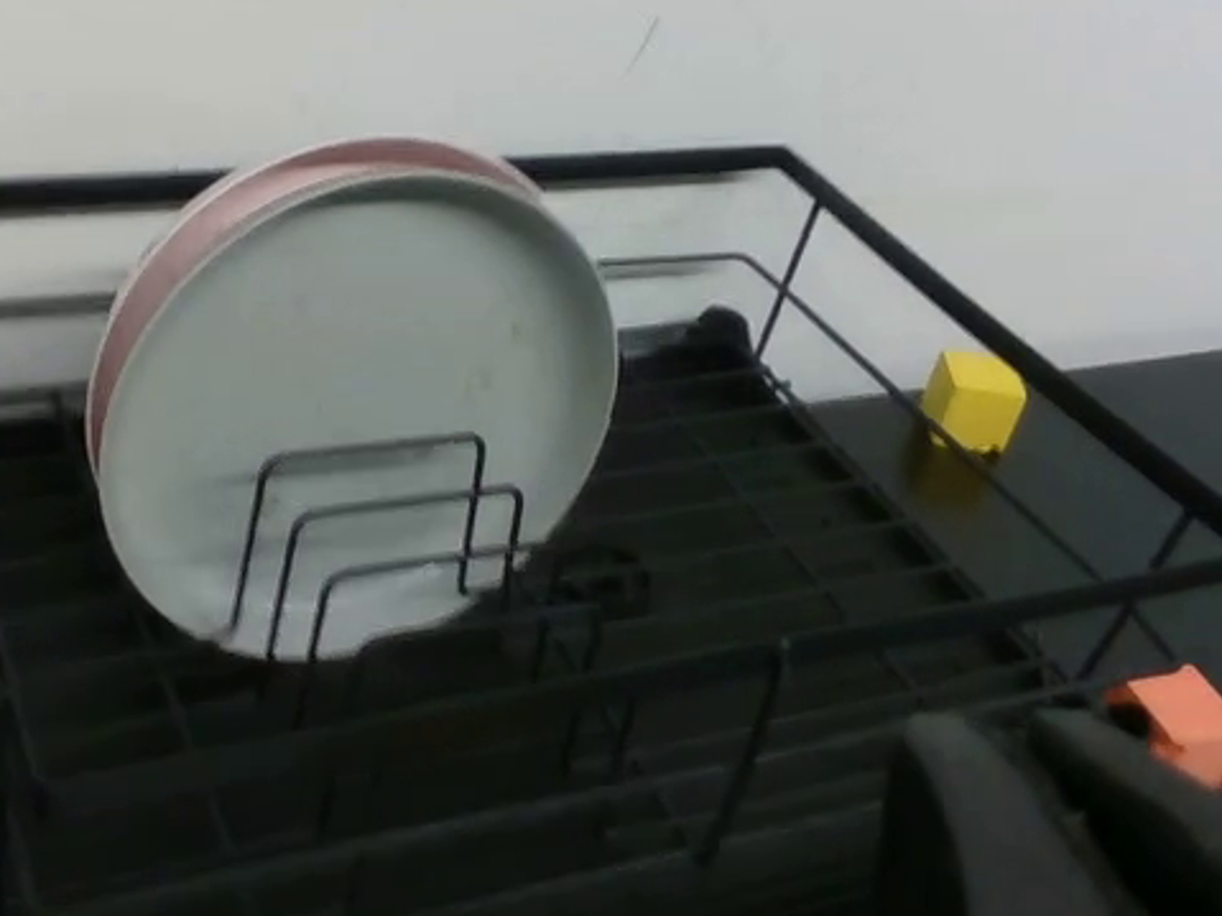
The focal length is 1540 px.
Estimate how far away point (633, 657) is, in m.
0.660
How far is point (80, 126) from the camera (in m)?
0.654
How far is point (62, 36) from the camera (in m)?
0.630
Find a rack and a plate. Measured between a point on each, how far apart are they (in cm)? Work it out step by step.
Rack: pixel (626, 761), depth ~ 60.4 cm
Plate: pixel (394, 310), depth ~ 59.5 cm
Gap across the image ~ 19.9 cm
Depth gap = 60.4 - 59.5 = 0.9 cm
Straight-line distance = sqrt(gap across the image**2 + depth gap**2) = sqrt(19.9**2 + 0.9**2) = 19.9 cm
